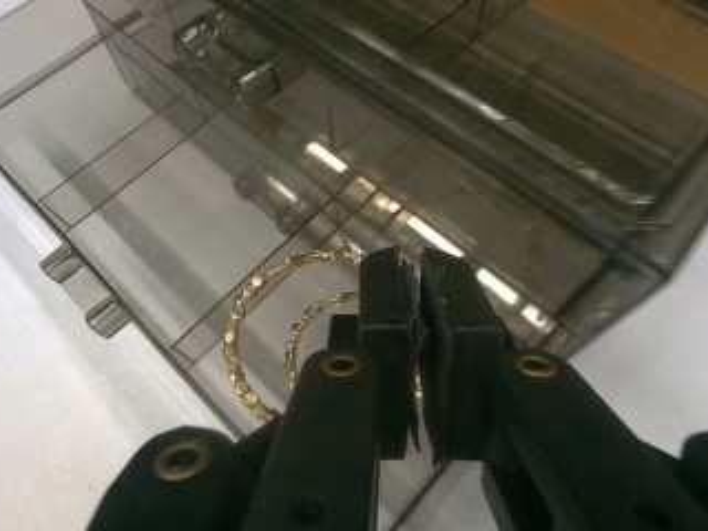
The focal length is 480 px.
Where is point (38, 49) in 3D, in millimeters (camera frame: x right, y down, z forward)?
(-126, -86, 193)

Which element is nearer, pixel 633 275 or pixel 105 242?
pixel 633 275

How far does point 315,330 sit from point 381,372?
0.367 feet

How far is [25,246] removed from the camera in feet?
0.68

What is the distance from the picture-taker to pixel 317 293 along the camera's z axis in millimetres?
195

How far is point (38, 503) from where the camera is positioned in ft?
0.53

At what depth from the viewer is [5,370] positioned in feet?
0.60

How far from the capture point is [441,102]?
0.10 m

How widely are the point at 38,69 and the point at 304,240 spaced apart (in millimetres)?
128

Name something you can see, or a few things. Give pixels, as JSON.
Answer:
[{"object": "gold bead chain", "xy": [246, 332]}]

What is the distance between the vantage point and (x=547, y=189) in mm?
90

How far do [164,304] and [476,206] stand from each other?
0.453ft

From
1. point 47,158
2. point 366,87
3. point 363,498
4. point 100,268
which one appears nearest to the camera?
point 363,498

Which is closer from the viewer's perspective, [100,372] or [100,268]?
[100,372]

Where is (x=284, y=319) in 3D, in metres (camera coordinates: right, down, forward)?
(-0.027, 0.021, 0.189)

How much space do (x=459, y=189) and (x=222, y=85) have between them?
76 millimetres

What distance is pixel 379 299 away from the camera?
0.08m

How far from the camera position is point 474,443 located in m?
0.08
